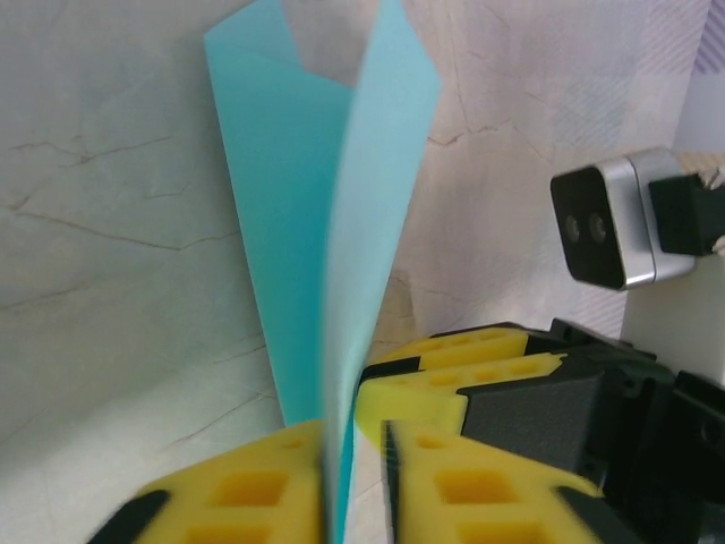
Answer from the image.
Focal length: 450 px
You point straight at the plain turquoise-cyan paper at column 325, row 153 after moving 9 millimeters left and 49 millimeters up.
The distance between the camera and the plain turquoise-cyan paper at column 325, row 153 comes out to 118 millimeters.
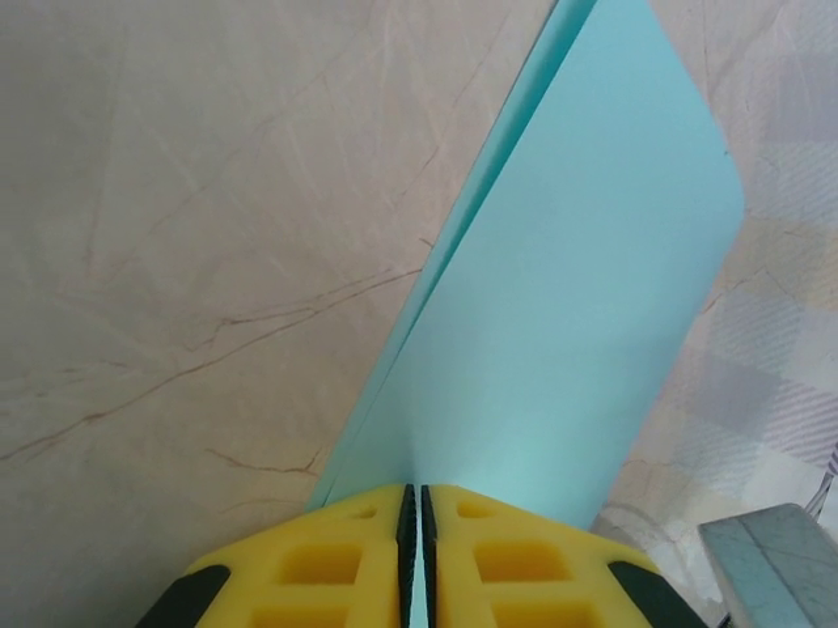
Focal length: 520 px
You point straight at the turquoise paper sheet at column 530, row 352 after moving 24 millimeters right and 19 millimeters up.
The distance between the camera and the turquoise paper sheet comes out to 106 millimeters.
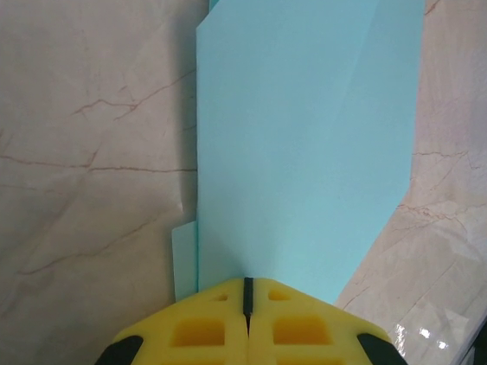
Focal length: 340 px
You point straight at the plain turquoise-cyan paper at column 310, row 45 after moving 17 millimeters right and 63 millimeters up.
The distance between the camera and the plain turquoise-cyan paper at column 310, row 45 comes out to 90 millimeters.
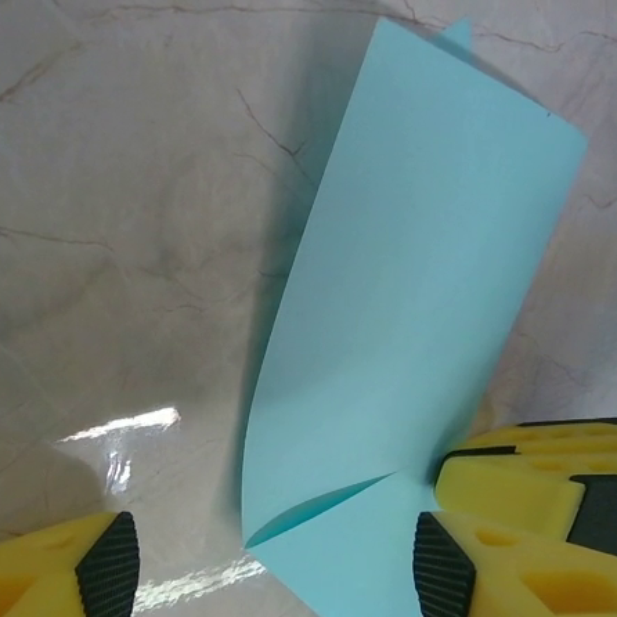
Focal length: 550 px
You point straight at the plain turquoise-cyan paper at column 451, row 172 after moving 43 millimeters right and 50 millimeters up.
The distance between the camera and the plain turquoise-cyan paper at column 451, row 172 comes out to 129 millimeters.
